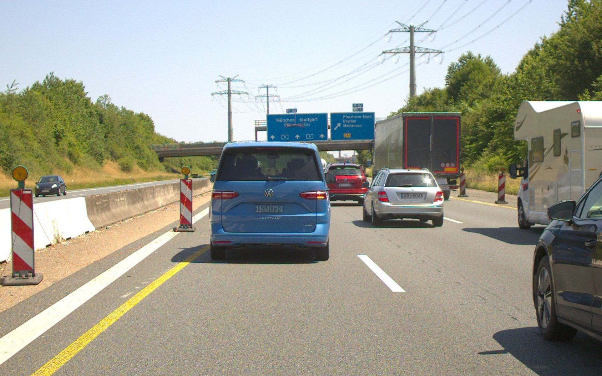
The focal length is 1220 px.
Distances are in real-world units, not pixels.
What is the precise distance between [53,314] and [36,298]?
152cm

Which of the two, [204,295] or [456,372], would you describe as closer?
[456,372]

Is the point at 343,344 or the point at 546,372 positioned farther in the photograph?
the point at 343,344

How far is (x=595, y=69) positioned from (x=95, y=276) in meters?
63.6

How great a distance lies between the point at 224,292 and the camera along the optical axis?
14.4 meters

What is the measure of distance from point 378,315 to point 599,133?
1142 centimetres

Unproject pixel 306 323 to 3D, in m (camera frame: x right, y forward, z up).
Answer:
(0.05, 11.72, -1.29)

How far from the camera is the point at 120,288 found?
15.0 meters

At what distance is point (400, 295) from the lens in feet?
46.7

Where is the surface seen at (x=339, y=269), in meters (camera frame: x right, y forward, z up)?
(0.56, 17.55, -1.17)

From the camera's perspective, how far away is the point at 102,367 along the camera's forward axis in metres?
9.06

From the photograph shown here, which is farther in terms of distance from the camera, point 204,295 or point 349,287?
point 349,287

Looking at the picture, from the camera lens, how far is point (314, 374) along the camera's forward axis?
8.86m

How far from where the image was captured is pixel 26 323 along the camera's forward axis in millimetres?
11547

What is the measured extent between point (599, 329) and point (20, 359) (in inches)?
175

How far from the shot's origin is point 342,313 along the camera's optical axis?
12.3 meters

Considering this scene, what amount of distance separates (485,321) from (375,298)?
2.13m

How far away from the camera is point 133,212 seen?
34.1 m

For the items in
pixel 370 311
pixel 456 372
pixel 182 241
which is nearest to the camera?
pixel 456 372

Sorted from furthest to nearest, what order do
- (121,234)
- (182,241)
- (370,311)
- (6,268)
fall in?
(121,234) > (182,241) > (6,268) > (370,311)

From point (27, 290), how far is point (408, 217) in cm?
1641

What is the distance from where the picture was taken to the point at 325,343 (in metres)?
10.5

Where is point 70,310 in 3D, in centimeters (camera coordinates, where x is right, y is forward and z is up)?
(-238, 1260, -125)
